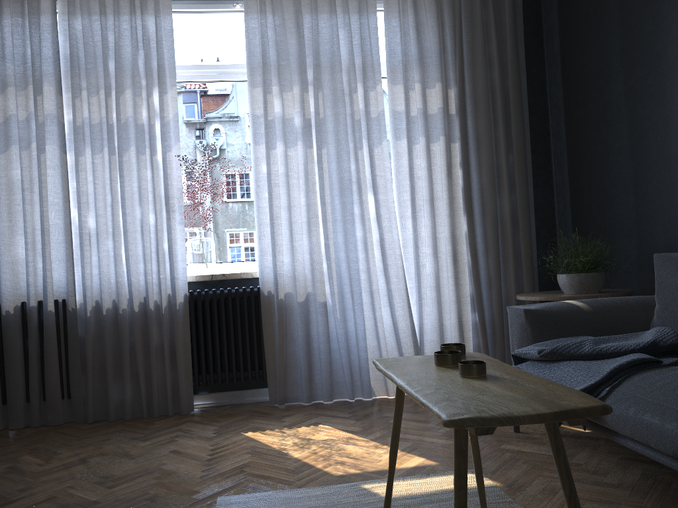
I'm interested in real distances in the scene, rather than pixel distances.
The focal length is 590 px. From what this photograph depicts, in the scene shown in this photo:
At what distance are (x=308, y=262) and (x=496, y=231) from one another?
1231mm

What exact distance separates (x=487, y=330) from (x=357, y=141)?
4.81 ft

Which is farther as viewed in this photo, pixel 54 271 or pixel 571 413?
pixel 54 271

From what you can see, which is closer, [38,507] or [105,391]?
[38,507]

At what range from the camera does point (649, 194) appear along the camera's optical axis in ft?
10.2

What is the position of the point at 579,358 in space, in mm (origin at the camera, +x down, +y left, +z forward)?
(365, -920, 2244)

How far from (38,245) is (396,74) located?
96.2 inches

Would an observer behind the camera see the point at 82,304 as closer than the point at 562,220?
Yes

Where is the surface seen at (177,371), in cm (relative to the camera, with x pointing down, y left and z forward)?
(66, 99, 358)

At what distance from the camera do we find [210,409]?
12.0 feet

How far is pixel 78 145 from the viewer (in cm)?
347

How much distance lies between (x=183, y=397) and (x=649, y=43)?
323 cm

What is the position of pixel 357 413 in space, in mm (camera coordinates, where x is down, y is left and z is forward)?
(845, -102, 3296)

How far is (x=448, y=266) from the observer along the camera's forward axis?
3795mm

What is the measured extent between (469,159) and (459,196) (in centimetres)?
26

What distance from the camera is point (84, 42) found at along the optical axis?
3.49 meters

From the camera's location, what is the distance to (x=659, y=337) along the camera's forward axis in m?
2.05

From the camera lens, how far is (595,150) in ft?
11.7

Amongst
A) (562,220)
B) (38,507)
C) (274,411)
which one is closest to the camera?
(38,507)

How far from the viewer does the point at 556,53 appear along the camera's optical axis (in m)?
3.95

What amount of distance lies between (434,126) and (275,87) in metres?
1.04

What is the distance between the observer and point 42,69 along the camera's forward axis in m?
3.52

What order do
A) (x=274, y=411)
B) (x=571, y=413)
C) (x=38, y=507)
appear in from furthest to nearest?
(x=274, y=411)
(x=38, y=507)
(x=571, y=413)
